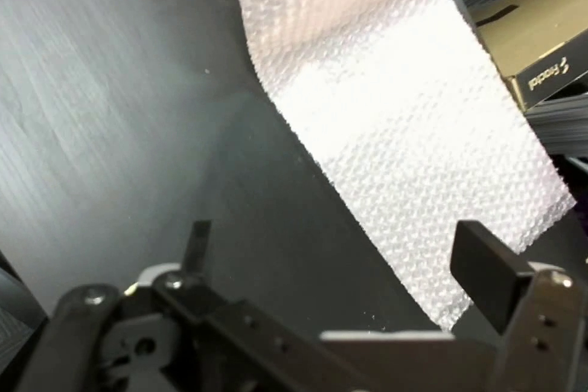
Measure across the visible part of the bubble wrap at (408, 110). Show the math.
Physical span ≈ 20.6 cm
Endpoints: (316, 162), (493, 63)
Apparent span = √((493 − 316)² + (162 − 63)²) = 203 px
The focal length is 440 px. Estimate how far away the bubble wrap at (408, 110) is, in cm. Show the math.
Distance from the camera = focal length × physical span ÷ apparent span = 440 × 20.6 ÷ 203 = 44.7 cm
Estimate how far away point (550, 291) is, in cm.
11.1
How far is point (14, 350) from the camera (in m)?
1.10
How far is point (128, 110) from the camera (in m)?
0.39
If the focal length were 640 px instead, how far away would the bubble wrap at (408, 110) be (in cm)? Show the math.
Distance from the camera = focal length × physical span ÷ apparent span = 640 × 20.6 ÷ 203 = 64.9 cm
